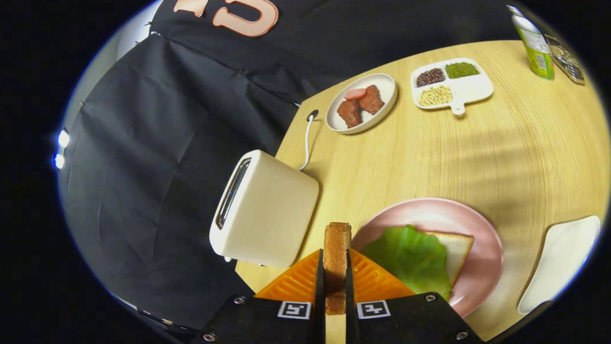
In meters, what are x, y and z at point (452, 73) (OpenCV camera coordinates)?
(0.267, -0.221, 0.233)

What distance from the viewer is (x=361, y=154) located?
352 mm

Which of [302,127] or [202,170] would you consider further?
[202,170]

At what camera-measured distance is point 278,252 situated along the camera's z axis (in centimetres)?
31.5

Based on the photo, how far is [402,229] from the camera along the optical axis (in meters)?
0.209

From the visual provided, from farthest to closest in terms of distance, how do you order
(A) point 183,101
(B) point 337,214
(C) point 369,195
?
(A) point 183,101
(B) point 337,214
(C) point 369,195

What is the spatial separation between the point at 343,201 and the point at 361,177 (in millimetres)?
59

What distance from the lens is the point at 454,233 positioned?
6.11 inches

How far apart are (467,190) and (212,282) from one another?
112.9cm

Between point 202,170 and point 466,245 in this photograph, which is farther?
point 202,170

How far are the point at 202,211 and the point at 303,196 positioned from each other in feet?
2.330

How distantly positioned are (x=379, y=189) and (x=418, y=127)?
0.462ft

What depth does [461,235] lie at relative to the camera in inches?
5.68

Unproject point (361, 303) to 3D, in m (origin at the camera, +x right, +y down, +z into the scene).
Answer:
(0.022, 0.068, 0.064)

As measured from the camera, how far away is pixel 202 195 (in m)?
0.833

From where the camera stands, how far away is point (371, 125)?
0.349 meters

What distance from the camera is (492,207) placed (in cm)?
13.6

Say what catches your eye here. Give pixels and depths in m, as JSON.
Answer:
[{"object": "brown toasted bread slice", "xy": [337, 260], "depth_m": 0.115}]
